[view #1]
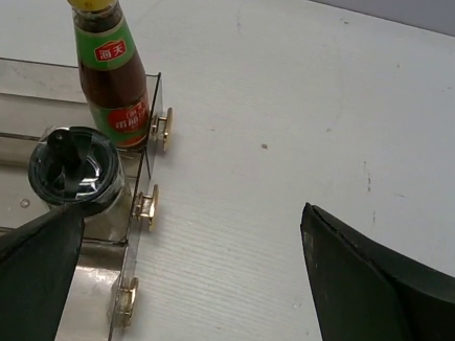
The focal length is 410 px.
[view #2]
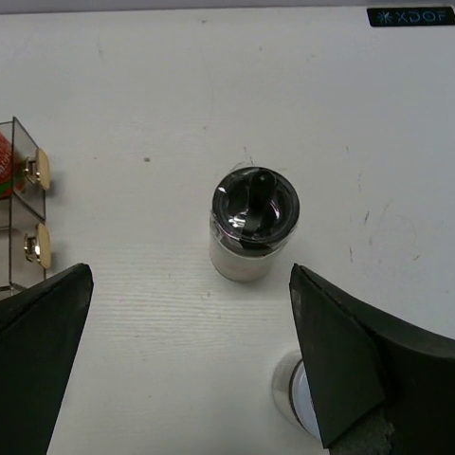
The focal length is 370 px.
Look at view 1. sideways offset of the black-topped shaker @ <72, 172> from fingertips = left by 85 mm
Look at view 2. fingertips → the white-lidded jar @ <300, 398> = 135 mm
